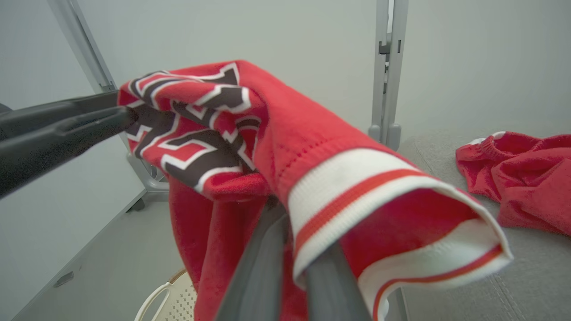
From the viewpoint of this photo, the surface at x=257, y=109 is 0.086 metres away.
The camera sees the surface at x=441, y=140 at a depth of 0.412 metres.
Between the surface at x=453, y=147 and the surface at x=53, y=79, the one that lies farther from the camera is the surface at x=53, y=79.
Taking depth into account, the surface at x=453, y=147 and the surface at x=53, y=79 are 1.000 metres apart.
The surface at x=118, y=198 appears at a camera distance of 0.782 metres.
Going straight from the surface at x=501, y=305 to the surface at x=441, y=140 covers 0.295 metres.
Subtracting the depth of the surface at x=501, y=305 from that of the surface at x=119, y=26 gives 0.506 metres.
